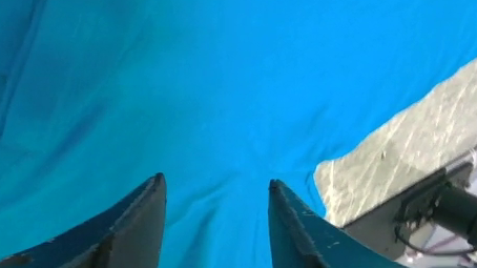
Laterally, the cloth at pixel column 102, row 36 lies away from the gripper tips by 61 millimeters to the left.
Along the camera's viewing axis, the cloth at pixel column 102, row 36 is 205 millimeters out.
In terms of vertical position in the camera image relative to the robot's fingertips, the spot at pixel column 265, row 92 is further up.
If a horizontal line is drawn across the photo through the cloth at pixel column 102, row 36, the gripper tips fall below it.
